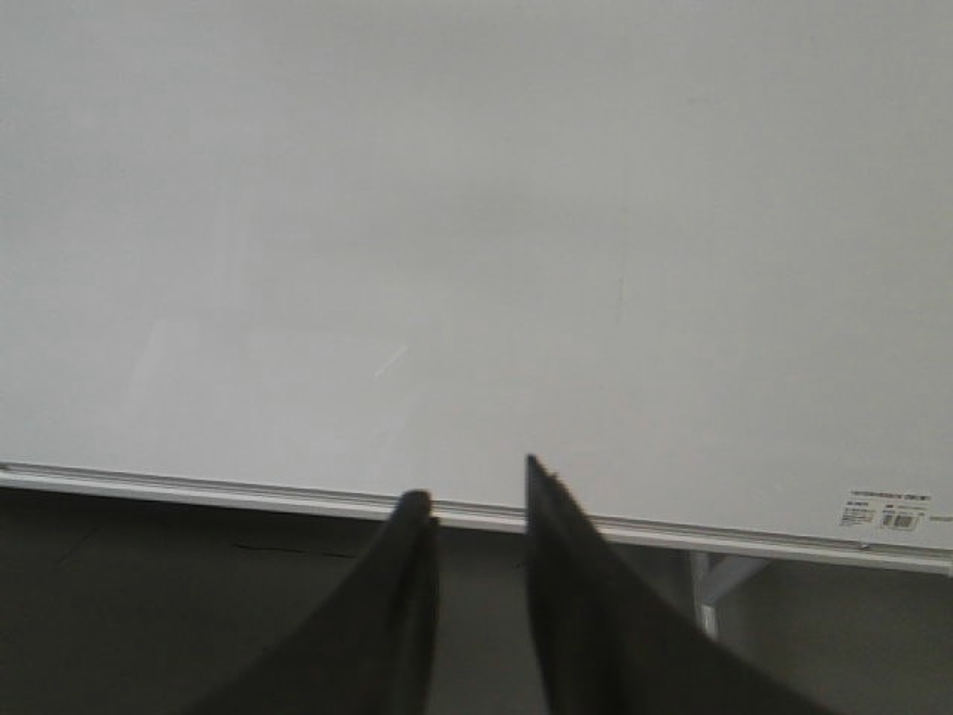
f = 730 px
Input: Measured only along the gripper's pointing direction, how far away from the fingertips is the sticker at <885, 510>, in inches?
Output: 10.0 inches
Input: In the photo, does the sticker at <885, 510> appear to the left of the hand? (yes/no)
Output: No
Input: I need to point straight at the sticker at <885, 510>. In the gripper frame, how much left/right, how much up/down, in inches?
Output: Right by 9.1 inches / down by 6.5 inches
